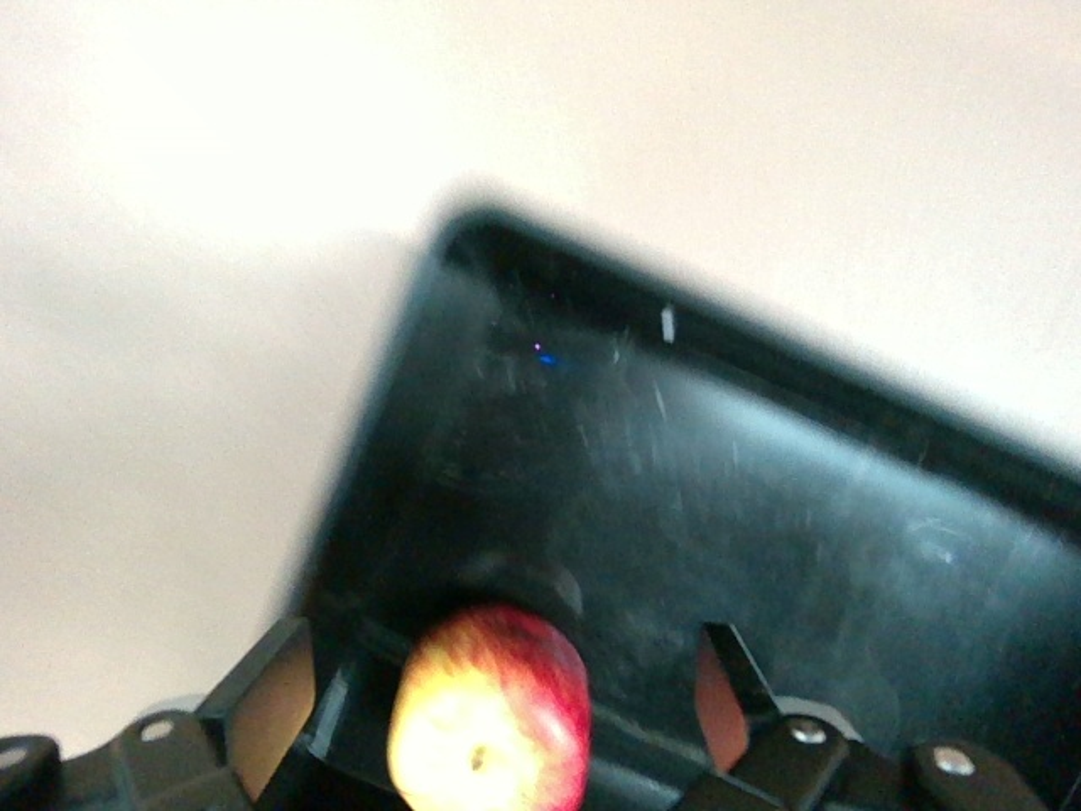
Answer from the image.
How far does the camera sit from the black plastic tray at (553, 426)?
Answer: 25.8 cm.
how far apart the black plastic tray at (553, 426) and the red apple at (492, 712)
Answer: 10.5 cm.
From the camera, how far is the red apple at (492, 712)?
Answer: 20.3 cm.
